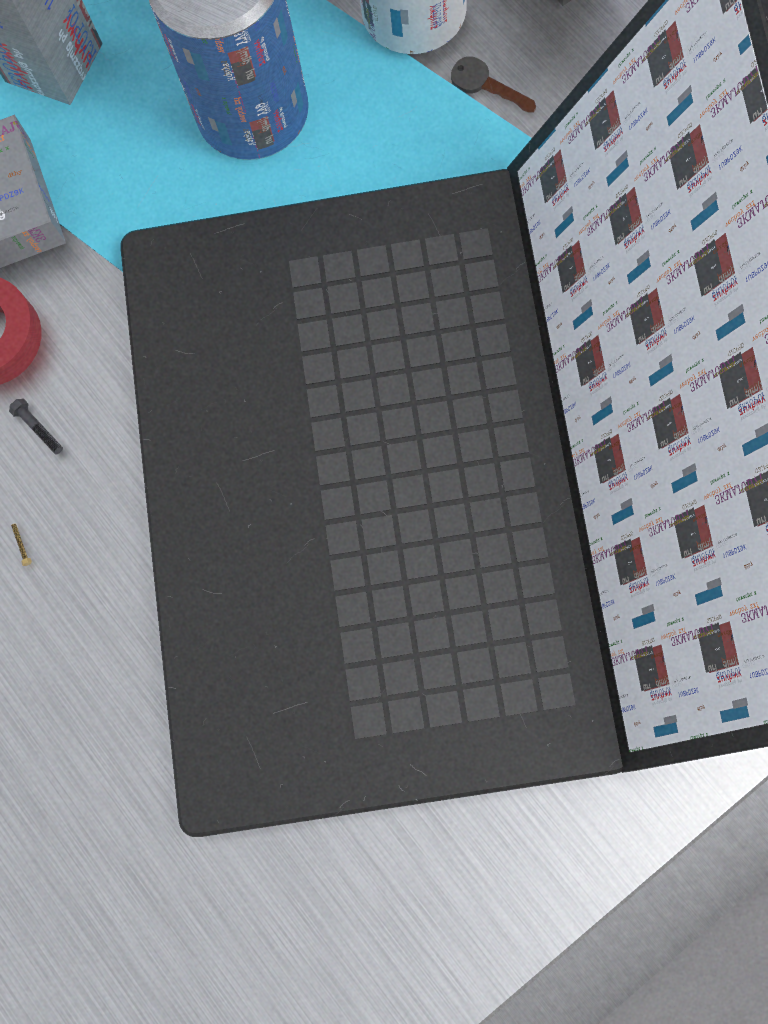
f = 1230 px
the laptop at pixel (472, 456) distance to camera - 64.7 centimeters
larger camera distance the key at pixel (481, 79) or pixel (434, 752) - the key at pixel (481, 79)
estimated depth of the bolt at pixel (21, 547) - 66.3 centimeters
